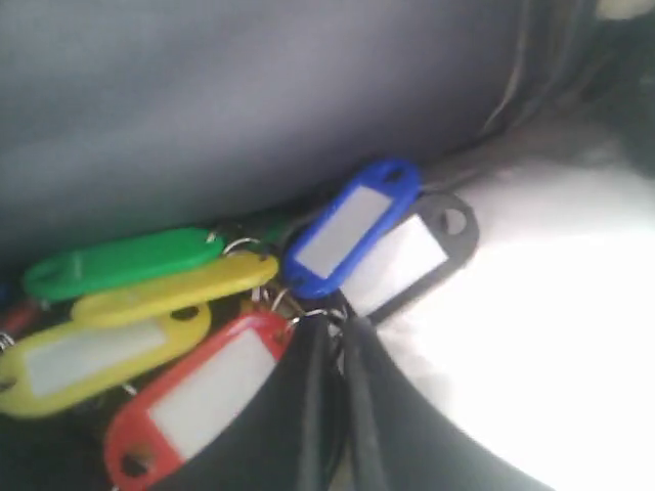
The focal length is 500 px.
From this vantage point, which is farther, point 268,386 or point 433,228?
point 433,228

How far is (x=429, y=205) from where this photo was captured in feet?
0.475

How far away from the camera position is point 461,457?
6.5 centimetres

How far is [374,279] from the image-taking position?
0.138 metres

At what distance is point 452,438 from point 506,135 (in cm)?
11.5

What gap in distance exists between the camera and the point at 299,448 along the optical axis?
0.223 ft

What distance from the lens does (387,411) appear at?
0.254 feet

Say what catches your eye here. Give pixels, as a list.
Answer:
- key tags (194, 338)

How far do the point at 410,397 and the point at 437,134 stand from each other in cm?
9.1

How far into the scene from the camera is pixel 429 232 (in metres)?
0.142

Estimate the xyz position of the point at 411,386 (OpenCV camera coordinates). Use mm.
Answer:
(15, 28, 86)

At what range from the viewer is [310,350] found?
3.89 inches

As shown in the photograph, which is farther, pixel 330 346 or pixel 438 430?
pixel 330 346

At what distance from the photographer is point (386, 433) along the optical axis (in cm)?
7.2

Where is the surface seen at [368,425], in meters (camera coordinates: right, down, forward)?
(0.006, 0.029, 0.074)

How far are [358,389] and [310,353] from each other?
1.5 centimetres
